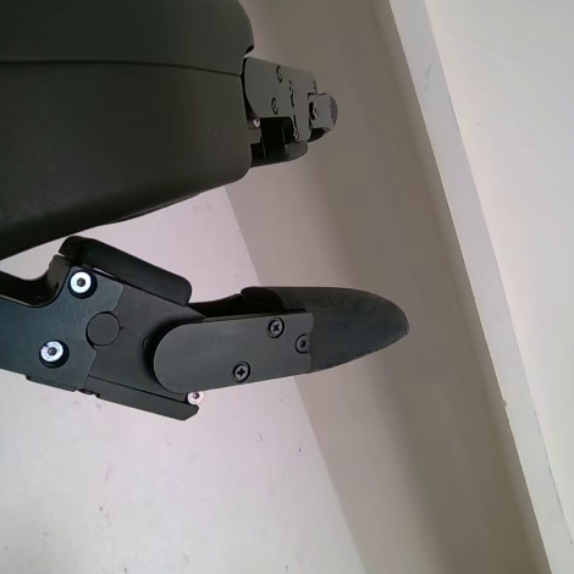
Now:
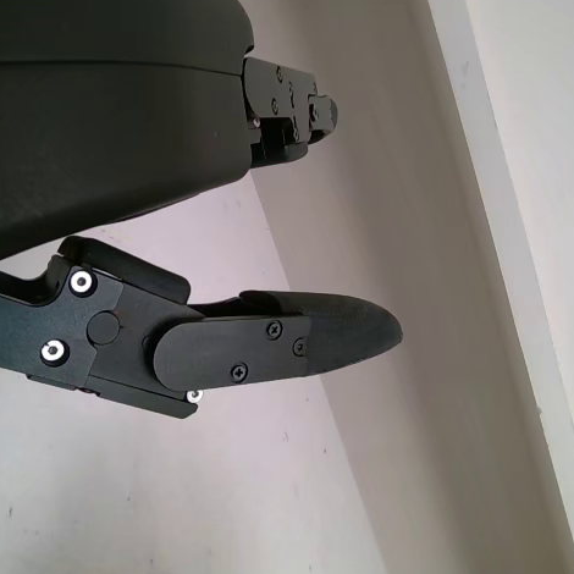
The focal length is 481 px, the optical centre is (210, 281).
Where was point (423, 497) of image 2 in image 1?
[397, 492]
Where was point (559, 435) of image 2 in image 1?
[524, 427]
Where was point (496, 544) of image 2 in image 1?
[467, 534]
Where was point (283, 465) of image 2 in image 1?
[259, 467]
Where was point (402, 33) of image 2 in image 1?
[366, 37]
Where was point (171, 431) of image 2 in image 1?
[144, 438]
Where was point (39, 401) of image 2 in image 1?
[6, 412]
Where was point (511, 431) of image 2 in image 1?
[479, 425]
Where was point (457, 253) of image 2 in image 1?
[424, 252]
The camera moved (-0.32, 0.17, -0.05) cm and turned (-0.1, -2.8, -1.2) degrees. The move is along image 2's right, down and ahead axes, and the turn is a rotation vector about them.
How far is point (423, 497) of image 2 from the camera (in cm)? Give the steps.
Same point in image 1: (397, 492)
Lens distortion: small
With the camera's turn undone = (397, 492) rotated by (0.1, 2.8, 1.2) degrees = (420, 499)
Shift in x = 420 - 423 = -3 px, too small to triangulate
Depth by eye ≈ 36.8 cm
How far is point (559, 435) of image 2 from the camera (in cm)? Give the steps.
Same point in image 1: (524, 427)
Lens distortion: small
With the camera's turn undone = (524, 427) rotated by (0.1, 2.8, 1.2) degrees = (555, 438)
Shift in x = 555 - 559 = -4 px, too small to triangulate
Depth by eye ≈ 29.6 cm
